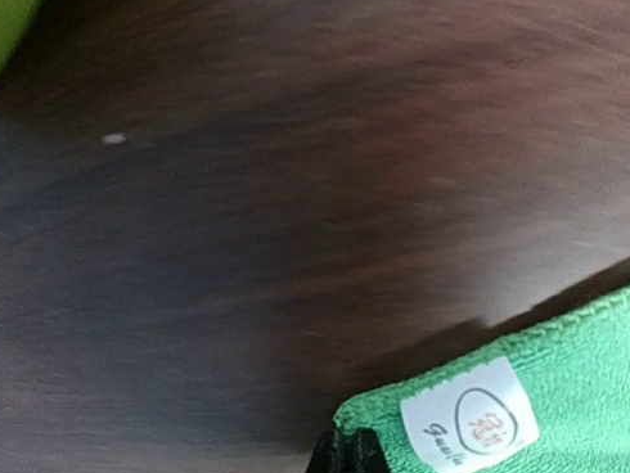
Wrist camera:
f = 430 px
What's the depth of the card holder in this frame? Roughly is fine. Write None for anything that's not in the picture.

None

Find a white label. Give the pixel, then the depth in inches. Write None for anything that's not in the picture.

[469, 432], 3 inches

